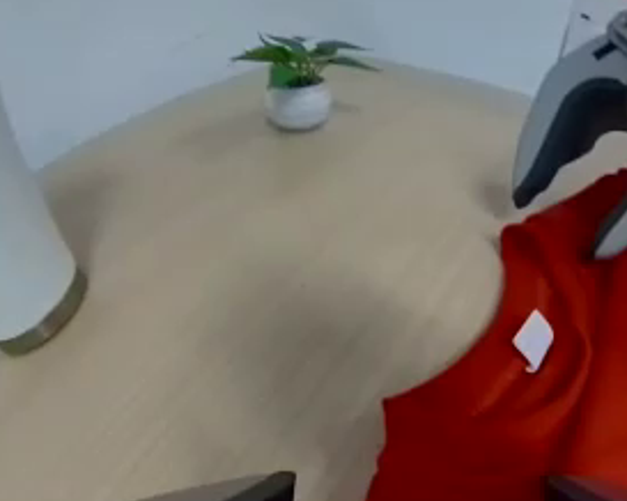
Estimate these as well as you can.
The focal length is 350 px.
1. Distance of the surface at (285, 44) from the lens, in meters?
About 0.310 meters.
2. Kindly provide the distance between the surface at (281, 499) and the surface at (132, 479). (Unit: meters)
About 0.085 meters.
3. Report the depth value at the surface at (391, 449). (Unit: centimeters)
About 9.7 centimeters.
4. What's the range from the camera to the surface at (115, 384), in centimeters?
About 15.3 centimeters.
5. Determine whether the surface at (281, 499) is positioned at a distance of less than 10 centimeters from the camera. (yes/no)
Yes.
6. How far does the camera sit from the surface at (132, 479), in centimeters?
About 11.9 centimeters.
